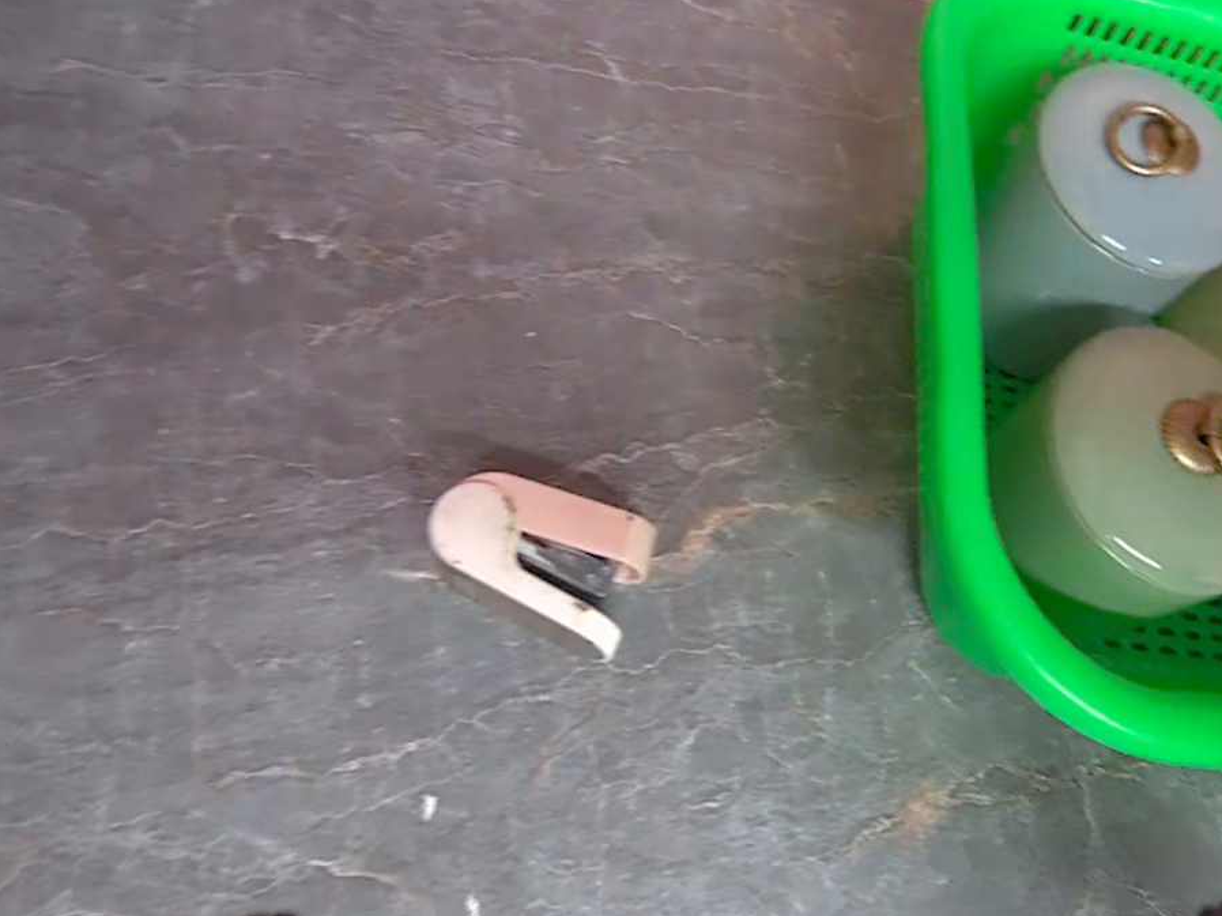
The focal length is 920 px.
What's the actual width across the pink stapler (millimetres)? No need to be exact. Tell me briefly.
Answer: 37 millimeters
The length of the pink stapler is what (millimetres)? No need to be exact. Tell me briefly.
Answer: Approximately 58 millimeters.
